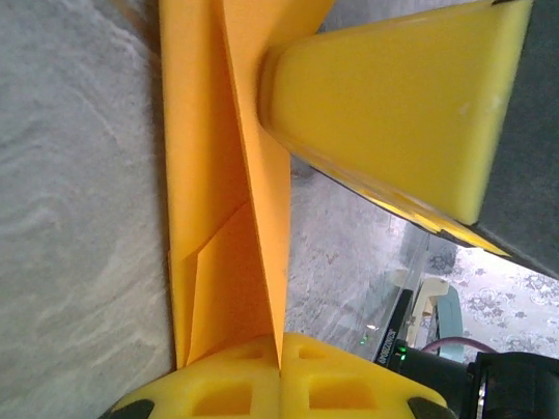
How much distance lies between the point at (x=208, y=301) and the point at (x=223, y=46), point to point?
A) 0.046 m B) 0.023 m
A
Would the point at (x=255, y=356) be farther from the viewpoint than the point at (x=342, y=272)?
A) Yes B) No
B
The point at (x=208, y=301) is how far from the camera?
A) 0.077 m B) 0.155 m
A
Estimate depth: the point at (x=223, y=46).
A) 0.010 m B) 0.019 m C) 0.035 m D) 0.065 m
D
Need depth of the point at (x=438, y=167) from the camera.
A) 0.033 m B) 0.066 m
B
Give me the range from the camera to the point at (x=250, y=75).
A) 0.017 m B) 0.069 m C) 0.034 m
B
